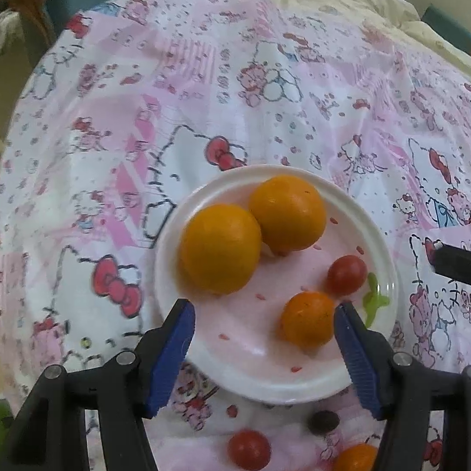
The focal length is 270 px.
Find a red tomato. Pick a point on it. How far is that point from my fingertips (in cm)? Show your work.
Where the fingertips would meet: at (262, 307), depth ≈ 13.1 cm
Red tomato: at (346, 274), depth ≈ 20.7 cm
Ahead = object depth - fingertip depth = 20.7 - 13.1 = 7.6 cm
Right of the fingertips ≈ 6.7 cm
Down from the fingertips ≈ -0.5 cm
Total distance = √(ahead² + right² + down²) = √(7.6² + 6.7² + (-0.5)²) = 10.1 cm
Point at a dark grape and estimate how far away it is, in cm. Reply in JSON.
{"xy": [323, 421], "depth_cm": 16.4}
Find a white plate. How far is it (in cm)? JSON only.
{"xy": [214, 352], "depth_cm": 17.0}
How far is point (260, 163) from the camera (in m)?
0.26
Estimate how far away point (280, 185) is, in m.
0.20
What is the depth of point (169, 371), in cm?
8.0
